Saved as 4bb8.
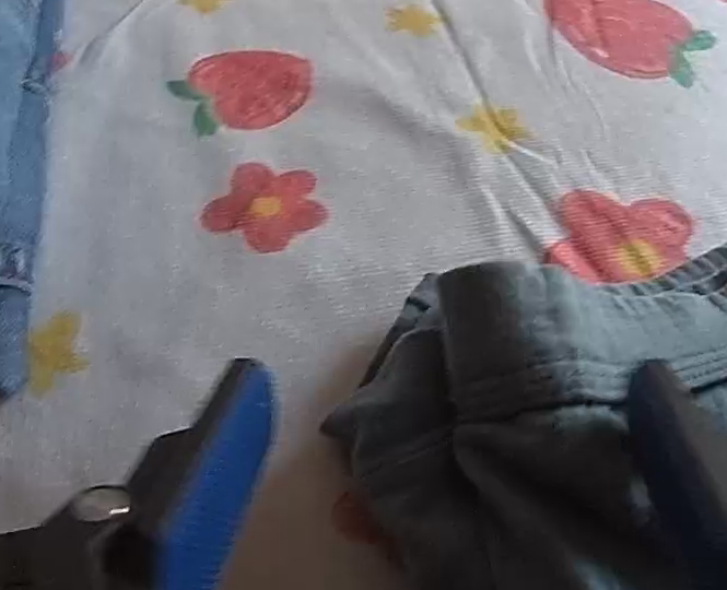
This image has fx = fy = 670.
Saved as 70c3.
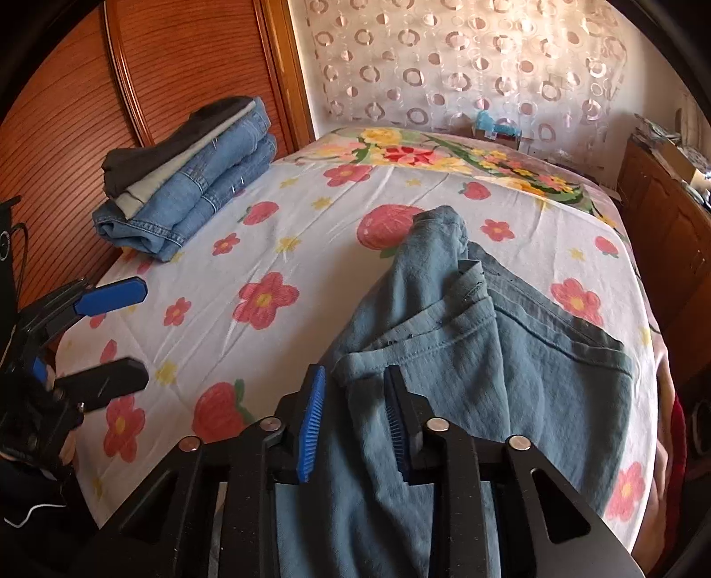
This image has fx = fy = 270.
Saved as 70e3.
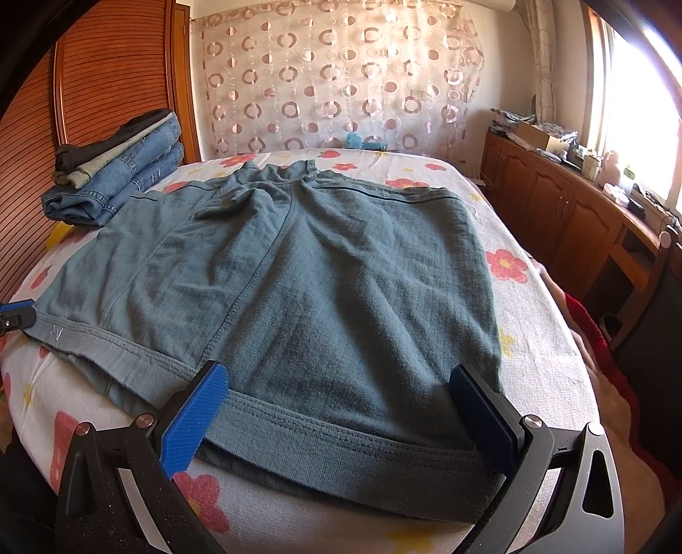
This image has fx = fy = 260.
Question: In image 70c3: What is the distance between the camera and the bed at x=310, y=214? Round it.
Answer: Roughly 26cm.

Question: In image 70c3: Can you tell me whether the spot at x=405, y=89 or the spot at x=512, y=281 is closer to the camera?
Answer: The spot at x=512, y=281 sits closer.

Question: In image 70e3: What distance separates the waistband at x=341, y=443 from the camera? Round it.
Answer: 7cm.

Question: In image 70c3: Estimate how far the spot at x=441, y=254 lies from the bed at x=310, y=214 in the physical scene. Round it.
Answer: The distance is about 14cm.

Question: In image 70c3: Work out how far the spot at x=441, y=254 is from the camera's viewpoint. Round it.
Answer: Depth: 17cm.

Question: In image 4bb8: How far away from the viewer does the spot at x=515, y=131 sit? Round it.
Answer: 22cm or so.

